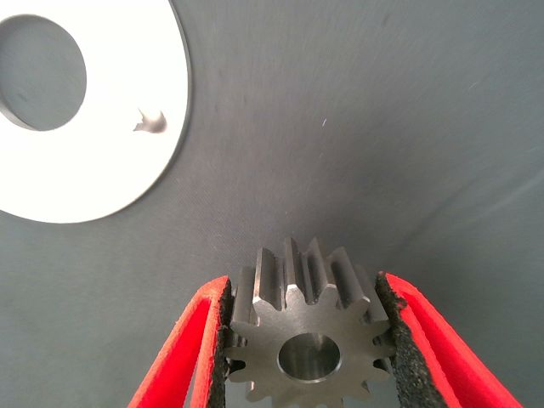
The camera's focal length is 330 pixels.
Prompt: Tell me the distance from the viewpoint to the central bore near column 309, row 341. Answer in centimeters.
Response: The depth is 8.6 centimeters.

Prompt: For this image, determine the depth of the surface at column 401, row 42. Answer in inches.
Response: Depth: 5.5 inches.

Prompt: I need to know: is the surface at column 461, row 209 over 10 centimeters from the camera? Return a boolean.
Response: True

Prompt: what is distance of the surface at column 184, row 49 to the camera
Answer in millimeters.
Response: About 137 millimeters from the camera.

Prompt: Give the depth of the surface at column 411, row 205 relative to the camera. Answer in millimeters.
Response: Depth: 155 millimeters.

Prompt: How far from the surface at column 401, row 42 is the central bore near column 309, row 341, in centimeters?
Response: Best guess: 12.7 centimeters.

